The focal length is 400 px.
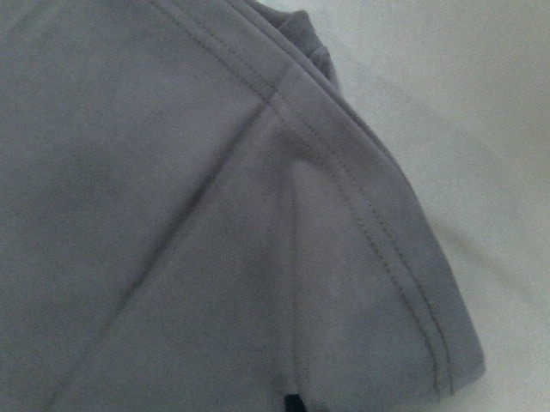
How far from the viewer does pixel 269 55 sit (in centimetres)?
16.9

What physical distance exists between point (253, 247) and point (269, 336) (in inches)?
1.48

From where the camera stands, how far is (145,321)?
0.551ft

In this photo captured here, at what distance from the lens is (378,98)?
0.559ft

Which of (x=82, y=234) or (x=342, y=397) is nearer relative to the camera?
(x=342, y=397)

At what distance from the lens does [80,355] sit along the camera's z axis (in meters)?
0.172

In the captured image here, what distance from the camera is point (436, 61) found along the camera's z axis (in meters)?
0.168

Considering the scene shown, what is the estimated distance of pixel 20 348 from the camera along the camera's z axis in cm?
17.6

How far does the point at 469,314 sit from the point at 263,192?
0.100 m

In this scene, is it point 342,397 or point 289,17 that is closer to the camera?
point 342,397

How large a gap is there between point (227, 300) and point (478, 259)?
10.6 centimetres

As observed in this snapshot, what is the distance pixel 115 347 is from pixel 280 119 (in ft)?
0.391

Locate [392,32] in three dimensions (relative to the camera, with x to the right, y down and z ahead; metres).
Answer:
(0.050, -0.074, 0.170)

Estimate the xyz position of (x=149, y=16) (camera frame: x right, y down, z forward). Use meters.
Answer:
(-0.058, -0.086, 0.180)

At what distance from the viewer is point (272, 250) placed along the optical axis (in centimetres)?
16.6

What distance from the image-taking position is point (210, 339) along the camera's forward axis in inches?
6.53

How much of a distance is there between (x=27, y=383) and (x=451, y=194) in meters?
0.202

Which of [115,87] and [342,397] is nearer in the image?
[342,397]

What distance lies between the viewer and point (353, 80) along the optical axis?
0.562 feet

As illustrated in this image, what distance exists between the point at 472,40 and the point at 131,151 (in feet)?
0.504

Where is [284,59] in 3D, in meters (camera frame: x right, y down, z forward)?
(0.004, -0.061, 0.168)
